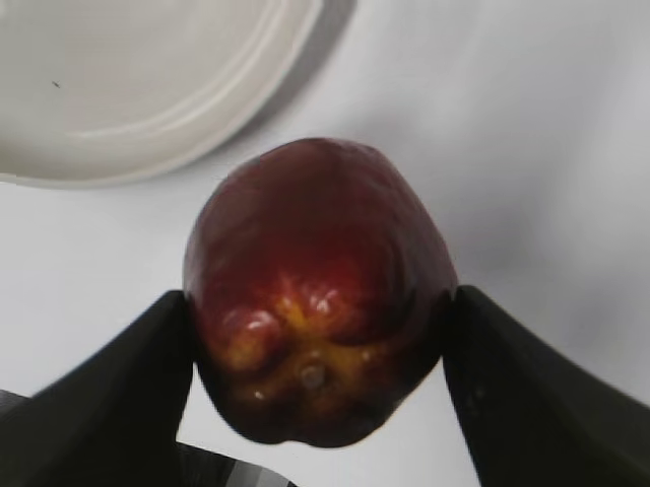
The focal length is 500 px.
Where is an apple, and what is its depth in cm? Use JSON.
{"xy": [320, 265], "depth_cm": 8.9}
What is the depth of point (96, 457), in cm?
6.4
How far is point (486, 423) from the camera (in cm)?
9.5
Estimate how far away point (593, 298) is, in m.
0.212
